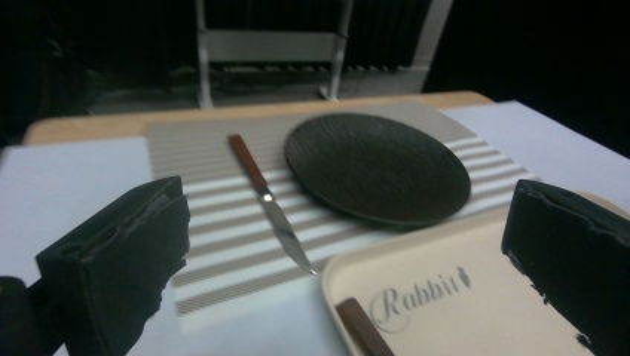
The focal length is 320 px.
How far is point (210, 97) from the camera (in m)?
1.857
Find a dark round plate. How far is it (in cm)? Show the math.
Location: (373, 166)
Edge pixels: (284, 145), (469, 191)
Apparent span = √((469 - 284)² + (191 - 145)²) = 191 px
True span ≈ 20.3 cm
Distance = focal length × true span / apparent span = 320 × 20.3 / 191 = 34.0 cm
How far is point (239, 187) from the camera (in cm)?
32.4
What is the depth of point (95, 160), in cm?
32.6
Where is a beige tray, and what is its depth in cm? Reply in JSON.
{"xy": [439, 316], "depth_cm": 23.8}
